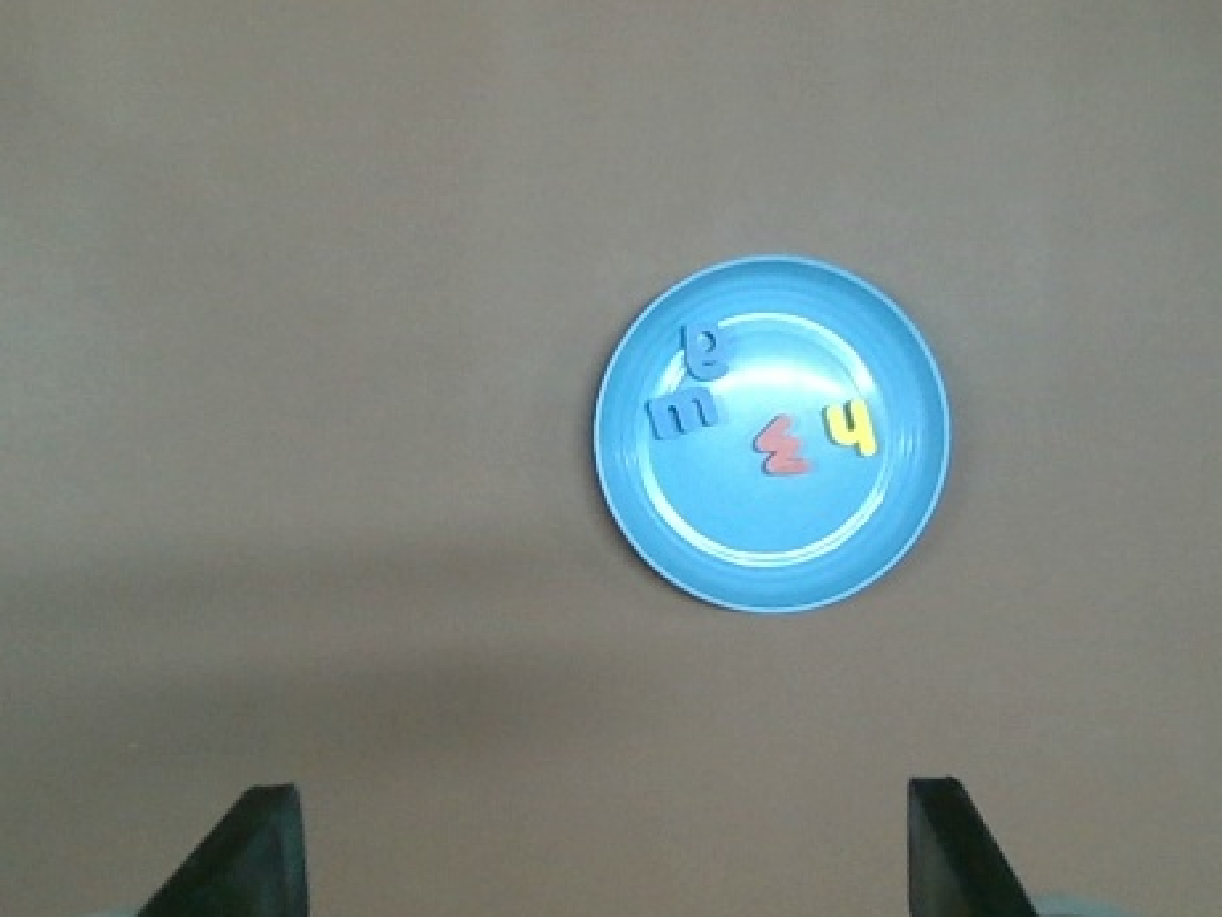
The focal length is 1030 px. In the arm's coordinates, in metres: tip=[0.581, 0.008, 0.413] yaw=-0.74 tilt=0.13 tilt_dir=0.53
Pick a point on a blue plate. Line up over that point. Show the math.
Blue plate: pixel (772, 425)
Going straight down, the gripper lands at: (623, 535)
Error right in the picture ~ 0.085 m
Error up in the picture ~ 0.058 m
Picture right, in the arm's axes = (cos(yaw), sin(yaw)) = (cos(-0.74), sin(-0.74)) = (0.738, -0.674)
Picture up, in the arm's axes = (-sin(yaw), cos(yaw)) = (0.674, 0.738)
Move = error right * picture right + error up * picture up = 0.085 * (0.738, -0.674) + 0.058 * (0.674, 0.738) = (0.102, -0.014) m
Goal = tip + move = (0.581, 0.008) + (0.102, -0.014) = (0.683, -0.006) m
Distance to move = sqrt(0.102**2 + (-0.014)**2) = 0.103 m
Lined up already (within 0.02 m)? 0.103 >= 0.02, so no
